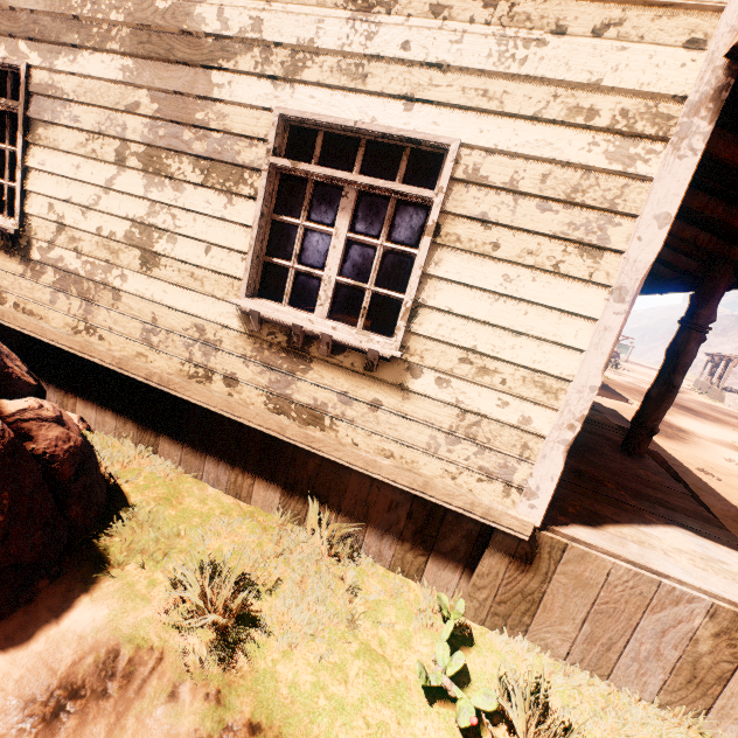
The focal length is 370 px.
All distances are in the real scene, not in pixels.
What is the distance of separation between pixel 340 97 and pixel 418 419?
94.6 inches

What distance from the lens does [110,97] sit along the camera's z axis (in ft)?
10.5

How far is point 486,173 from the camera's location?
245cm

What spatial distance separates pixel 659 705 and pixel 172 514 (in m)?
4.01

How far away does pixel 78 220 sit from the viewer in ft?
11.6

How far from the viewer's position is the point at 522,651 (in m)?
2.85

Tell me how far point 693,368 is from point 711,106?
81.5 m

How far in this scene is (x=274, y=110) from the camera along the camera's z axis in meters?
2.77

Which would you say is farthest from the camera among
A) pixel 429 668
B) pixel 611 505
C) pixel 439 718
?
pixel 611 505

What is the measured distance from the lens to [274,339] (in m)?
3.11

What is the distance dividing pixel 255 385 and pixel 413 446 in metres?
1.45

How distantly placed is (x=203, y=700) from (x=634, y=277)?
3.48m

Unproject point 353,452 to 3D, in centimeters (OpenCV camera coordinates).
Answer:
(-12, 66, 296)

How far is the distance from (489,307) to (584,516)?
1911mm

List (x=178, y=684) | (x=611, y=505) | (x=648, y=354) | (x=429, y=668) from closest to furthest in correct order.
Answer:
1. (x=178, y=684)
2. (x=429, y=668)
3. (x=611, y=505)
4. (x=648, y=354)

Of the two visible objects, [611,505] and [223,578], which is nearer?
[223,578]

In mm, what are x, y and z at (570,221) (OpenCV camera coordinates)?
(1278, -937, 2361)

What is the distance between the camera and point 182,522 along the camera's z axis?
3.18 metres

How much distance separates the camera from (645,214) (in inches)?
87.4

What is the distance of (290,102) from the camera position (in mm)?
2755

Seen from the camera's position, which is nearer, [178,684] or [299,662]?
[178,684]

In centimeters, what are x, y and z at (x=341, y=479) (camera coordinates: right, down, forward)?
(-24, 97, 328)
